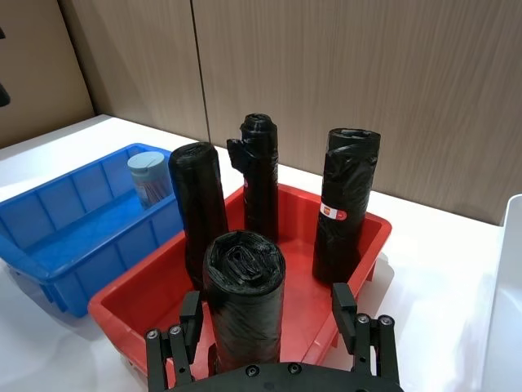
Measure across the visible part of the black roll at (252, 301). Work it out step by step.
Physical size ≈ 3.9 cm
Edges: (207, 301), (282, 301)
Apparent size = 282 - 207 = 75 px
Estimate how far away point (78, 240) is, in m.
0.42
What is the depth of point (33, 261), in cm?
30.0
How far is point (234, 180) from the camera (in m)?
0.55
